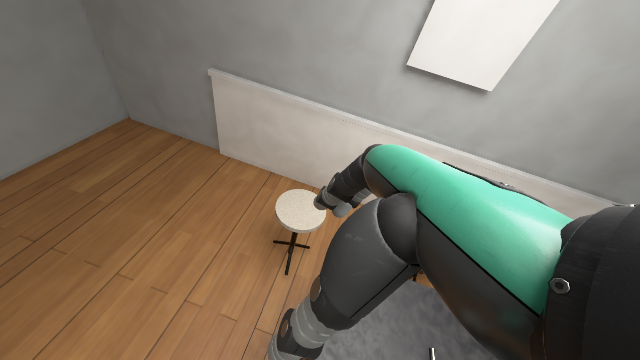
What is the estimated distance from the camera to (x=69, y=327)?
134.6cm

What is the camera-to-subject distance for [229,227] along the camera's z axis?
2.02 meters

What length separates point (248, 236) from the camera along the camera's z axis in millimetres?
1994

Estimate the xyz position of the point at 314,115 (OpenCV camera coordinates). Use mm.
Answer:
(-49, -573, 2016)

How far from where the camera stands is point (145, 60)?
2.17 meters

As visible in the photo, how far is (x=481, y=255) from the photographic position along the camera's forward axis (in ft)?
0.21

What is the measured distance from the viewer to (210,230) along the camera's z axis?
1959 millimetres

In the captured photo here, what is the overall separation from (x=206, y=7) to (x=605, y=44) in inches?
102.16

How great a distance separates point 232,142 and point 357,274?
2.62 meters

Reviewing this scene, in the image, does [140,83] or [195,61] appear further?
[140,83]

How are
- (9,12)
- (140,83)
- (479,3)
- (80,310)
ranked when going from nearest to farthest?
(479,3) → (80,310) → (9,12) → (140,83)

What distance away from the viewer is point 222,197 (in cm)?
222.5

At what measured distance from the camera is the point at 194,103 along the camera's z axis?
7.685 ft

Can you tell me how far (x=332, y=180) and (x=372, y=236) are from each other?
120 mm

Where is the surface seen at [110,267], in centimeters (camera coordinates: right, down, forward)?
(-148.2, 61.9, 160.7)

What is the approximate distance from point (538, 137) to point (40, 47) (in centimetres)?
397.7

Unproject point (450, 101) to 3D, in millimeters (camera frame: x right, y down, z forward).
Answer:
(979, -589, 1703)

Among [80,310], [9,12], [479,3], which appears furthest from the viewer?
[9,12]

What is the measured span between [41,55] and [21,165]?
952 mm

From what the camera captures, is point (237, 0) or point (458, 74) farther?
point (237, 0)

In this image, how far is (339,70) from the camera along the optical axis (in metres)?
1.77

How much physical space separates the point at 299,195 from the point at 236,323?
959mm

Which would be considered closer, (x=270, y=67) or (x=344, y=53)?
(x=344, y=53)
